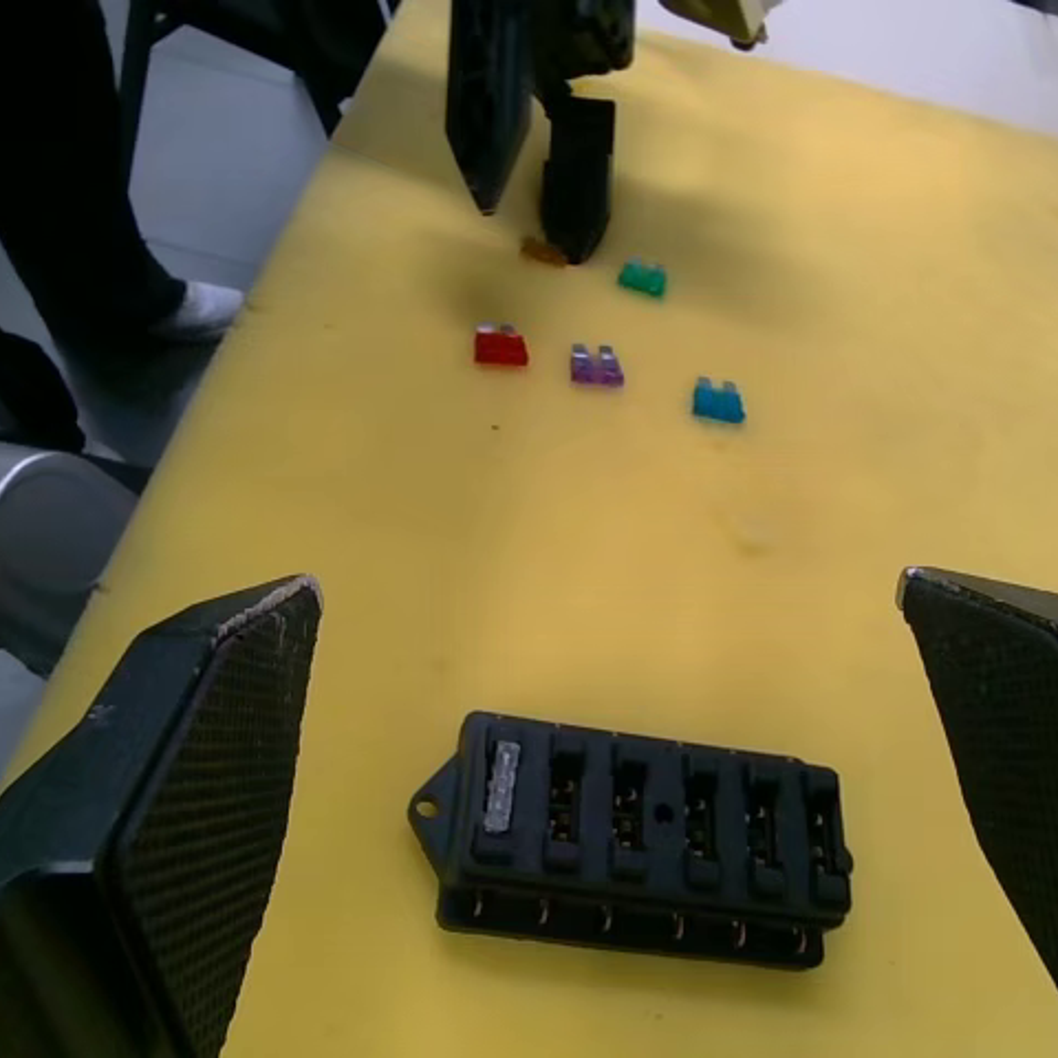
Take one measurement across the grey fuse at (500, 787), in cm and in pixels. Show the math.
Actual size ≈ 2.1 cm
Edge pixels: (495, 834), (507, 740)
Size in pixels = sqrt((507 - 495)^2 + (834 - 740)^2) = 95 px
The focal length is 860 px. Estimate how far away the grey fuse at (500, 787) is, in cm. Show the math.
Distance from the camera = focal length * actual size / size in pixels = 860 * 2.1 / 95 = 19.0 cm
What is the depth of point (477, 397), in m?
0.289
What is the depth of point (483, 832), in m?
0.181
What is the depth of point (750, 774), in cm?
19.9
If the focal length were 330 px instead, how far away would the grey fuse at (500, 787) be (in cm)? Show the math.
Distance from the camera = focal length * actual size / size in pixels = 330 * 2.1 / 95 = 7.3 cm
